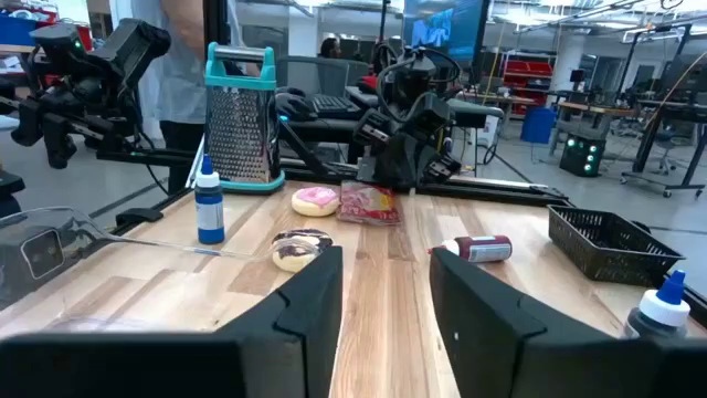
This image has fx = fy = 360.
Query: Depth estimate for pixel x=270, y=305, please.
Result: 2.7 in
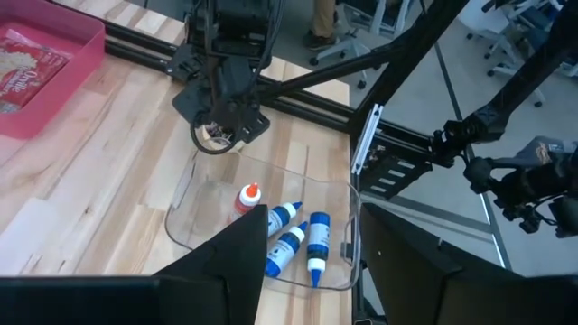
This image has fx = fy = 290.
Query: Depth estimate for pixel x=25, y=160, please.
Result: 16.7 in
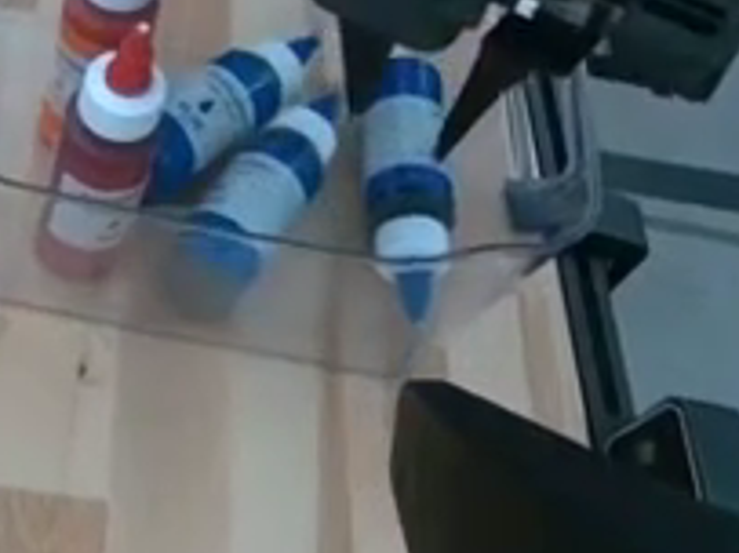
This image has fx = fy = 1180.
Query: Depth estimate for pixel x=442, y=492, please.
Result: 4.0 in
